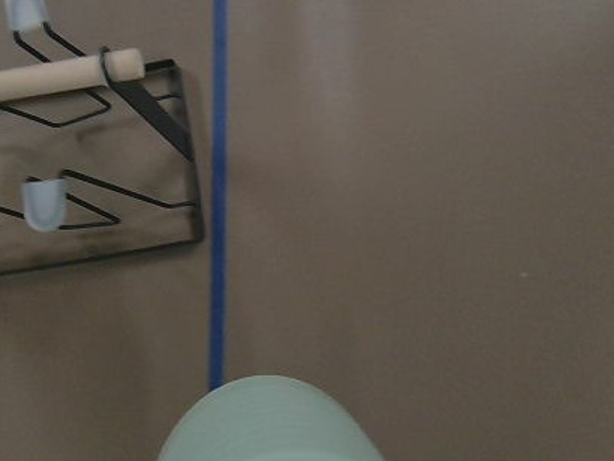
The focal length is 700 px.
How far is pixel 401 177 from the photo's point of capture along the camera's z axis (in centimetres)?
47.6

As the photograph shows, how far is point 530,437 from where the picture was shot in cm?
45.5

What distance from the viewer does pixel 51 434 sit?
0.467m

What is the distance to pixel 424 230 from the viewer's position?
47.1 cm

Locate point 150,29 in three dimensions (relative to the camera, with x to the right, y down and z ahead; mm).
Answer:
(-114, -148, 496)

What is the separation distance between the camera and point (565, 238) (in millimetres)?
467

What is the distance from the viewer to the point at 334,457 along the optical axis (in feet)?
0.460

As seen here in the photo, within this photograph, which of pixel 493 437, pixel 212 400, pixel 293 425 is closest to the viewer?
pixel 293 425

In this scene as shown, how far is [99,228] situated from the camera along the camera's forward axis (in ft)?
1.570

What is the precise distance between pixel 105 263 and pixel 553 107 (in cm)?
32.1

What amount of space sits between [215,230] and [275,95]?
104mm

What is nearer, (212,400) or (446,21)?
(212,400)

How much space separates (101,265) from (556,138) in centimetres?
31.8

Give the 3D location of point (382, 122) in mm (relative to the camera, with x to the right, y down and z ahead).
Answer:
(51, -74, 480)

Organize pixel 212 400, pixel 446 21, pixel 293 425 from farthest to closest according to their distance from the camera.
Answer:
1. pixel 446 21
2. pixel 212 400
3. pixel 293 425

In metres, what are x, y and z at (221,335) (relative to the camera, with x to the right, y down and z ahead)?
(-0.058, 0.070, 0.469)

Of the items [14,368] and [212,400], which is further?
[14,368]

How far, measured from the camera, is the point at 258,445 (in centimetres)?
14.1

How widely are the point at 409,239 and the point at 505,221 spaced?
0.206 ft

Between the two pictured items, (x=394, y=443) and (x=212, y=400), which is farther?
(x=394, y=443)

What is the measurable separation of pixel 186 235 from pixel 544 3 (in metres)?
0.291

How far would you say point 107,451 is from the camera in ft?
1.525

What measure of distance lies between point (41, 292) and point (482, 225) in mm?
304
